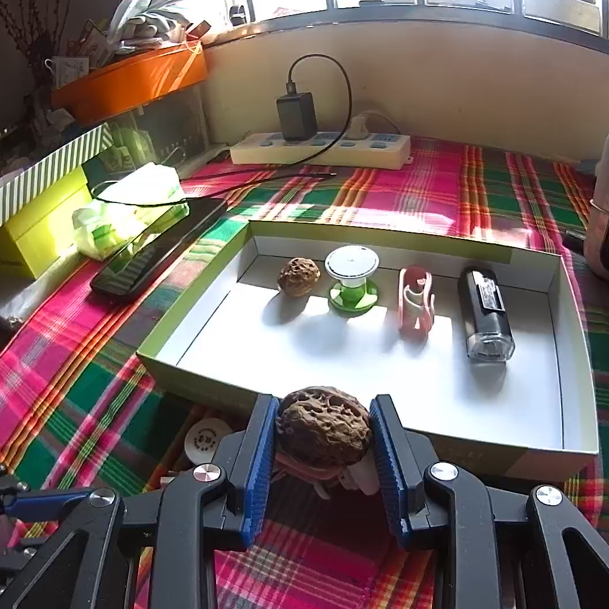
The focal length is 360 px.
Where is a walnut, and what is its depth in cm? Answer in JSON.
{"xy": [321, 427], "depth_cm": 9.9}
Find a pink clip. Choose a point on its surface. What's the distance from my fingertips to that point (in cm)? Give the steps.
Where the fingertips would meet: at (323, 413), depth ≈ 12.9 cm
Pink clip: at (417, 301), depth ≈ 21.8 cm
Forward = object depth - fingertip depth = 21.8 - 12.9 = 8.9 cm
Right of the fingertips ≈ 6.0 cm
Down from the fingertips ≈ -4.5 cm
Total distance = sqrt(forward^2 + right^2 + down^2) = sqrt(8.9^2 + 6.0^2 + (-4.5)^2) = 11.6 cm
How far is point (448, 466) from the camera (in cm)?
7.9
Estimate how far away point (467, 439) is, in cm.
12.7
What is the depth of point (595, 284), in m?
0.226
